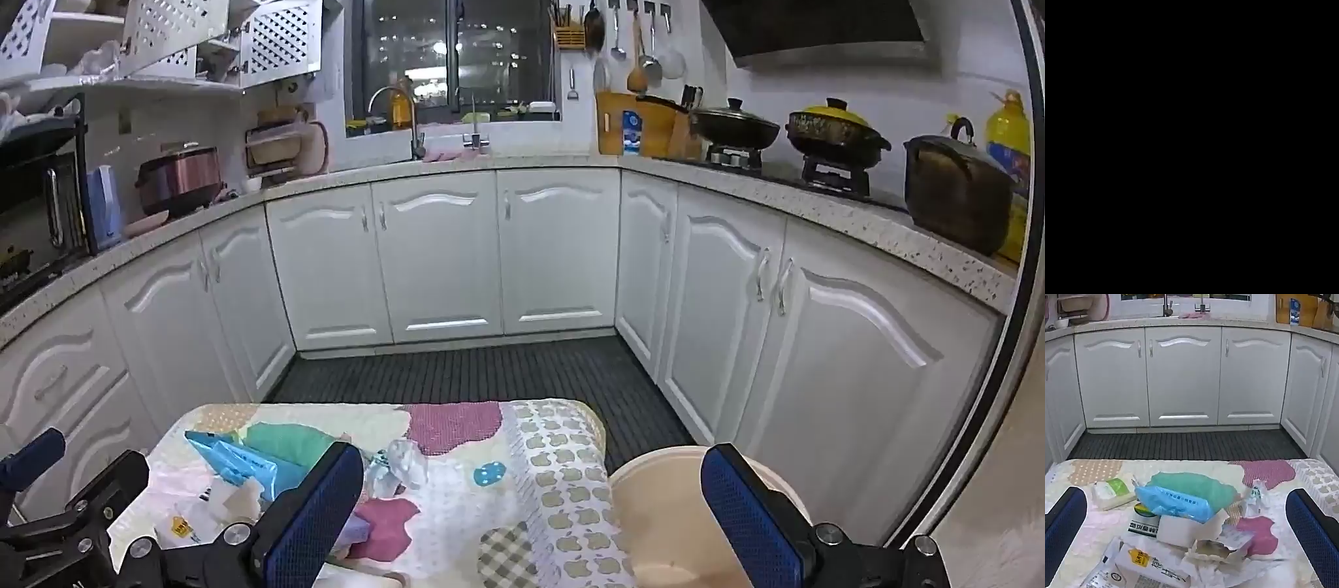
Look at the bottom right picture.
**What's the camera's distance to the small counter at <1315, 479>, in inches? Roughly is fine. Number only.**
14

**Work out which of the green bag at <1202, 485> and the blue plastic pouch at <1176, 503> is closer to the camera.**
blue plastic pouch

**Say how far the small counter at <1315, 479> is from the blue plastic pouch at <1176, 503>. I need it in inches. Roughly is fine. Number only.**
10

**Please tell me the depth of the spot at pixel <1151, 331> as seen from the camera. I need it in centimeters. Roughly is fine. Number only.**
127

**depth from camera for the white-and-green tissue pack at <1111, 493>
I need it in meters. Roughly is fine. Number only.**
0.33

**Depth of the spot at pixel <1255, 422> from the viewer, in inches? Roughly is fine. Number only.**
63

